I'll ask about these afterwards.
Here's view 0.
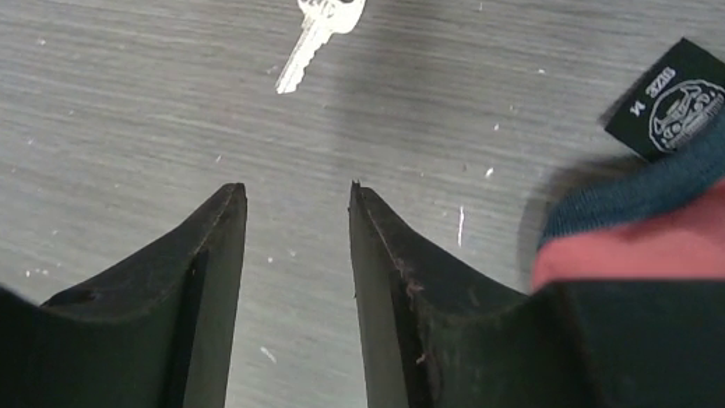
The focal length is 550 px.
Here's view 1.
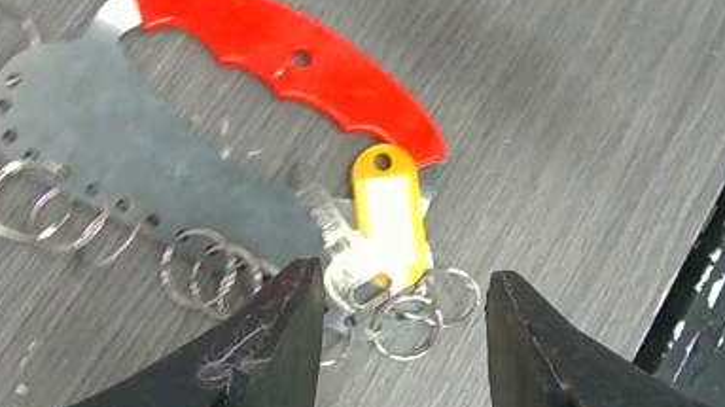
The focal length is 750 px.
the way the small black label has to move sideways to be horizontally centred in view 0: left.
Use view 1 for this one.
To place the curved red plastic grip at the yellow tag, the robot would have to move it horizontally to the right in the image.
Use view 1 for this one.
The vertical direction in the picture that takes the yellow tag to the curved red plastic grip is up.
